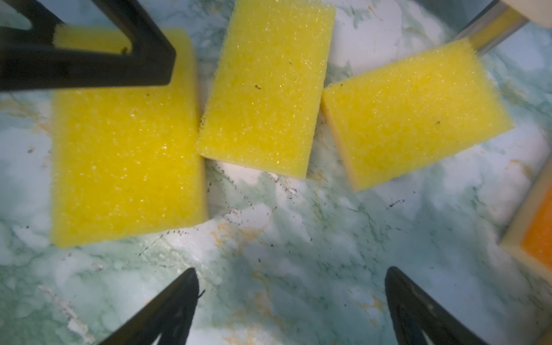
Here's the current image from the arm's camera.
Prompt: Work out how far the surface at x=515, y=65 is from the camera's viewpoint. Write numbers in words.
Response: Seventeen centimetres

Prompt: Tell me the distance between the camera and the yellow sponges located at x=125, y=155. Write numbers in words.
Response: Eleven centimetres

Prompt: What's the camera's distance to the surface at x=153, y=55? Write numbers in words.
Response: Seven centimetres

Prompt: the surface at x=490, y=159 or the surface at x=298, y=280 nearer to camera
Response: The surface at x=298, y=280

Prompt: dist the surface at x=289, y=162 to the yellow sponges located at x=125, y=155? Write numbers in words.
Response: Nine centimetres

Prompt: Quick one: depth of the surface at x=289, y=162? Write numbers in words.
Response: Eleven centimetres

